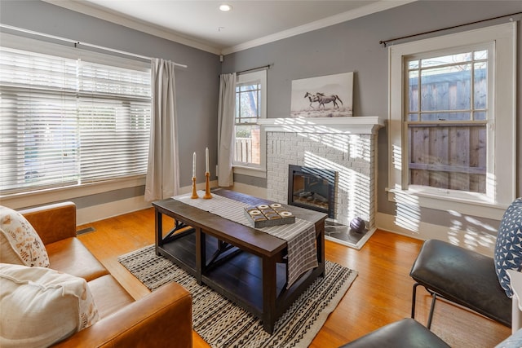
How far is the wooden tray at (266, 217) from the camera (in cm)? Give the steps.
Edge pixels: (249, 218), (291, 212)
Actual size: about 30.9 cm
Size in the image = sqrt((291 - 249)^2 + (218 - 212)^2) = 42 px
Focal length: about 260 px
Depth = focal length * actual size / size in the image = 260 * 30.9 / 42 = 191.3 cm
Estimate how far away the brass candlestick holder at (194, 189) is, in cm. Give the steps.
Edge pixels: (194, 176), (194, 199)
Actual size: about 22.1 cm
Size in the image = 199 - 176 = 23 px
Depth = focal length * actual size / size in the image = 260 * 22.1 / 23 = 249.8 cm
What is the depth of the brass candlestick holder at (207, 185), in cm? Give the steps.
Edge pixels: (209, 172), (207, 199)
Actual size: about 26.4 cm
Size in the image = sqrt((209 - 207)^2 + (199 - 172)^2) = 27 px
Depth = focal length * actual size / size in the image = 260 * 26.4 / 27 = 254.2 cm
